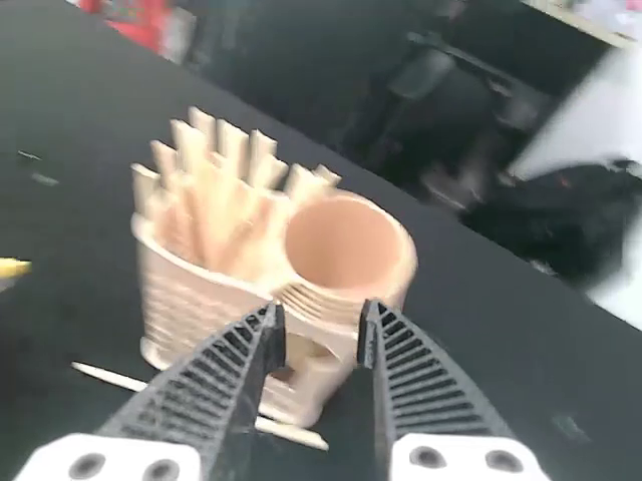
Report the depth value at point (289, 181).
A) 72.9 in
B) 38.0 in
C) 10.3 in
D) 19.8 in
D
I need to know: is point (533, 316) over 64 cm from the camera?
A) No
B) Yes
A
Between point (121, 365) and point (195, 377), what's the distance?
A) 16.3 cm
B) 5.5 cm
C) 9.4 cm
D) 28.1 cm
D
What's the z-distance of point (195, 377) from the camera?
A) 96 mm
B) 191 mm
A
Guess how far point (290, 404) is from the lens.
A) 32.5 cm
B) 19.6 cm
A
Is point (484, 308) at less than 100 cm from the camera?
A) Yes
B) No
A
